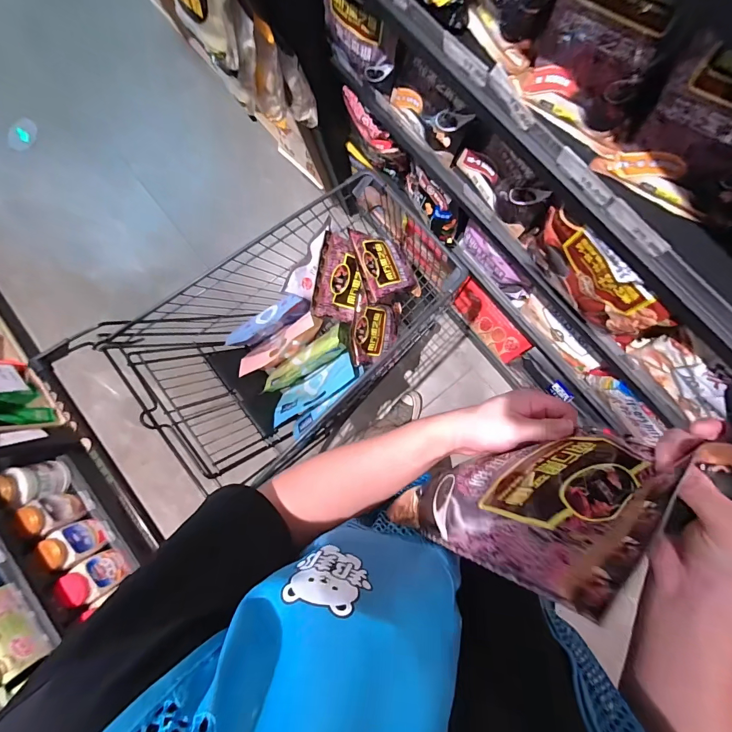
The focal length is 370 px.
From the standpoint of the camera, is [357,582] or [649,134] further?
[649,134]

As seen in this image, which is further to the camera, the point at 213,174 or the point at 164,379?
the point at 213,174

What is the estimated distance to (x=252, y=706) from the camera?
0.572 ft

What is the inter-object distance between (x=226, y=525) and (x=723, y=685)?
1.415 ft

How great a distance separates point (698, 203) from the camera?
1.588ft

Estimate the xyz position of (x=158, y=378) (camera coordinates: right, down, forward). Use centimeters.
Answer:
(-44.8, 2.6, 80.1)

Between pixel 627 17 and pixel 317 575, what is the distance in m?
0.666

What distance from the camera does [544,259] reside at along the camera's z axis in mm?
693

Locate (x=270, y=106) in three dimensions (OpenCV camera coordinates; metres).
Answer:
(-0.220, -0.597, 0.857)

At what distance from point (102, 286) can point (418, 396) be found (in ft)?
4.749

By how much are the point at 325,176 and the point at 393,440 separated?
1176 millimetres

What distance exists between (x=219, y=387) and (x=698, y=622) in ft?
2.918

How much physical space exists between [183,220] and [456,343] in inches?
52.84

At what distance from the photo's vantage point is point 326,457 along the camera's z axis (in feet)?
1.364

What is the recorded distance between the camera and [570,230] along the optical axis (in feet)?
1.959

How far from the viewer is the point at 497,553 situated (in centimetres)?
27.0

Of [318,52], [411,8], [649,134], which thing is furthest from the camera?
[318,52]

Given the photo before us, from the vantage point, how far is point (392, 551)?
0.300 m

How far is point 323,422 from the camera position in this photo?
92.3cm

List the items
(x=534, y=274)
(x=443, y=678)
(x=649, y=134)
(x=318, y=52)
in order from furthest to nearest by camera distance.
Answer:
(x=318, y=52)
(x=534, y=274)
(x=649, y=134)
(x=443, y=678)

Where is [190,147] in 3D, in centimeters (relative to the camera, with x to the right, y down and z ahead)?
(-85.7, -106.7, 181.8)

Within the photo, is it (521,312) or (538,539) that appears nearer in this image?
(538,539)

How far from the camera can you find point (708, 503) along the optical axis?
268 millimetres
